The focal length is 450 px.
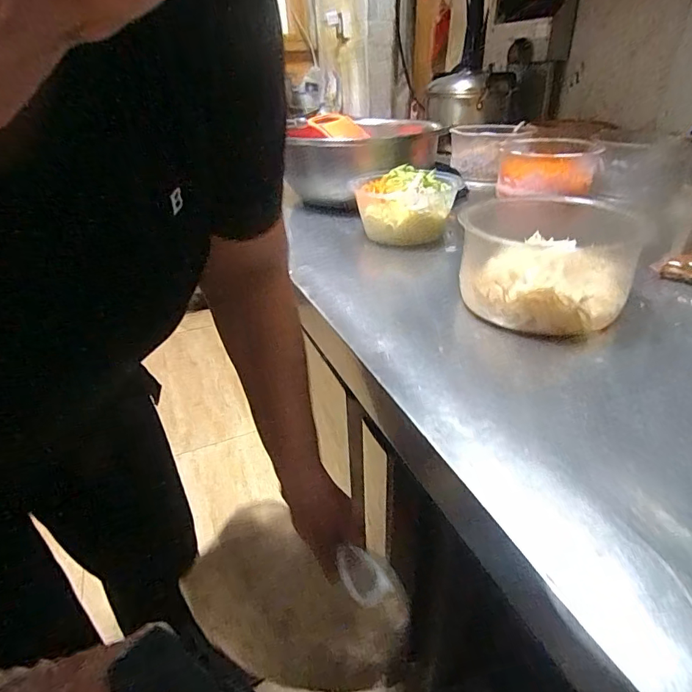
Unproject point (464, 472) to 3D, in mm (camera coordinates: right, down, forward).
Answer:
(79, 84, 292)

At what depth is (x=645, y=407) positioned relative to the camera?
1.081ft

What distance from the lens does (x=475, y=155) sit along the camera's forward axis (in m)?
0.938

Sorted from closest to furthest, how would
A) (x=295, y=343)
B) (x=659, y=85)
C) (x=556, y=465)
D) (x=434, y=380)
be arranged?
1. (x=556, y=465)
2. (x=434, y=380)
3. (x=295, y=343)
4. (x=659, y=85)

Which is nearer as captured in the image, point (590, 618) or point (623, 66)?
point (590, 618)

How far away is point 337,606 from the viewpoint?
0.474 m

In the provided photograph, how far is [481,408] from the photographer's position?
0.337 meters

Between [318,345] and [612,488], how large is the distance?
12.89 inches

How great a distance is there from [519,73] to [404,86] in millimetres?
275

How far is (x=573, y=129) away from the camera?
1.031 metres

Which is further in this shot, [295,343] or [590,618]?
[295,343]

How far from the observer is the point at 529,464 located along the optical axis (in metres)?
0.289

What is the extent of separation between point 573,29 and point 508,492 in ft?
3.741

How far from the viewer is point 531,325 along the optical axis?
41.8 cm

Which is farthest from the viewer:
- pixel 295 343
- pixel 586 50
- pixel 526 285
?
pixel 586 50

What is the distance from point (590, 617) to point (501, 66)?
49.26 inches

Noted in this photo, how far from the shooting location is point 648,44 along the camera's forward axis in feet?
2.862

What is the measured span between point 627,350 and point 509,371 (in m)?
0.124

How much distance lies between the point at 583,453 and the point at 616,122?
93.2 cm

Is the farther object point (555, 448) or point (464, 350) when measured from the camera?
point (464, 350)

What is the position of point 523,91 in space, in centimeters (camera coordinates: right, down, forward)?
(43.1, -61.3, 110.4)

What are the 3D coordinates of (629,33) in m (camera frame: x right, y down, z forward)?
(0.565, -0.619, 0.902)

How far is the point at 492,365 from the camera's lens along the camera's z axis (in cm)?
38.6
